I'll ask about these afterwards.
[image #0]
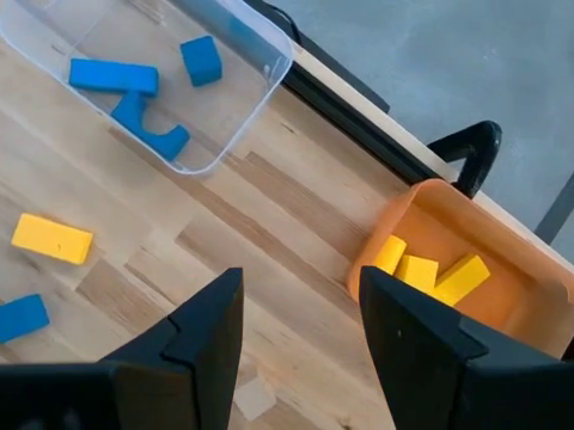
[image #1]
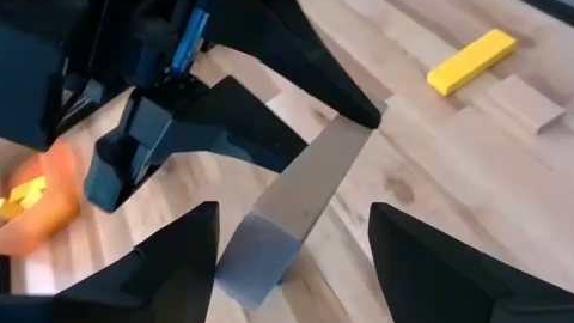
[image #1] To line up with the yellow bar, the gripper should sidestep right.
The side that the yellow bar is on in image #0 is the left.
